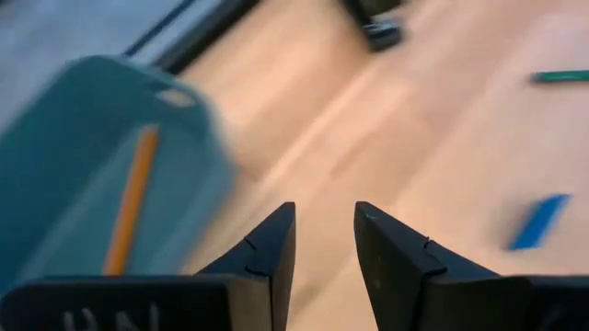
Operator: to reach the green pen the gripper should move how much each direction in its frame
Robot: Right 0.213 m / up 0.045 m / forward 0.159 m
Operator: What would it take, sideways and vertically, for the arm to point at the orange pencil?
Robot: Left 0.152 m / down 0.081 m
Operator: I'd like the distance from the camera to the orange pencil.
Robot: 0.239 m
